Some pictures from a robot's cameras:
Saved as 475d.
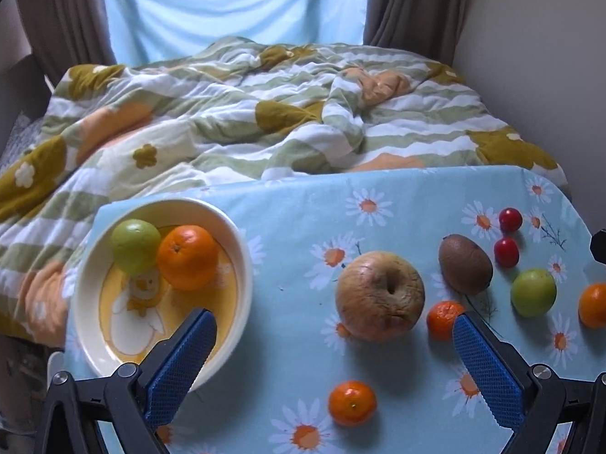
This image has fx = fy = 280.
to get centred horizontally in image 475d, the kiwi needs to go left.
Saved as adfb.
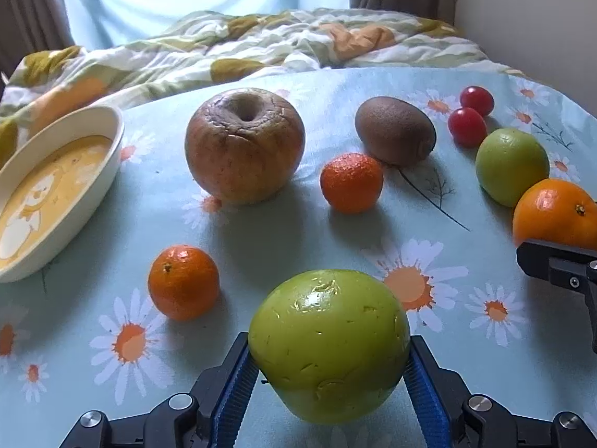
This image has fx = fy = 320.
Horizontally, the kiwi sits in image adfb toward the right.
